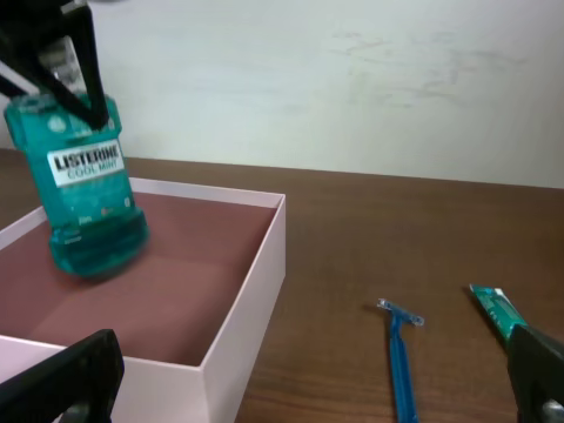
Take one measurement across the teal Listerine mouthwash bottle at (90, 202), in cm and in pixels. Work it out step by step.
True span ≈ 13.2 cm
Opposite edges: (57, 102), (113, 269)
Span in pixels = sqrt((113 - 57)^2 + (269 - 102)^2) = 176 px
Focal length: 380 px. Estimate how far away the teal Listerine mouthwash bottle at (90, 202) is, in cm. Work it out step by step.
Distance = focal length * true span / span in pixels = 380 * 13.2 / 176 = 28.5 cm
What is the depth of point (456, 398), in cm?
27.5
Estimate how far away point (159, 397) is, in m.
0.19
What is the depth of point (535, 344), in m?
0.08
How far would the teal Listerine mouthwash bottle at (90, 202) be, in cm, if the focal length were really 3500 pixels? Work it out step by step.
Distance = focal length * true span / span in pixels = 3500 * 13.2 / 176 = 262.5 cm
